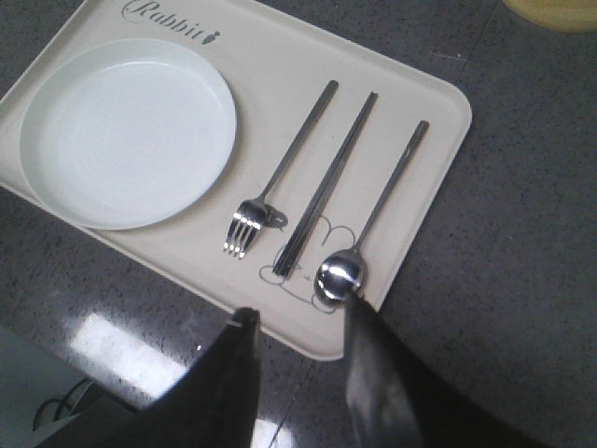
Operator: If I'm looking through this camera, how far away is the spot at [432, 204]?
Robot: 381 millimeters
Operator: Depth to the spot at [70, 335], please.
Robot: 357 millimeters
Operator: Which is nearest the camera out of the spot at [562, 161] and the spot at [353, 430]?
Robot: The spot at [353, 430]
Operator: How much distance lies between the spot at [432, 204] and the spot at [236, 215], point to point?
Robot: 162 millimeters
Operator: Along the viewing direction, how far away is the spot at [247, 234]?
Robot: 368 millimeters
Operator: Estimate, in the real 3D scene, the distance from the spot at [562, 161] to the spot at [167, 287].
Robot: 343 millimeters
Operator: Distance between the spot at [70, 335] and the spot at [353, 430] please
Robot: 224 millimeters
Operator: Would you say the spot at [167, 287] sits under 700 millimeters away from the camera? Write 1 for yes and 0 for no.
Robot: 1
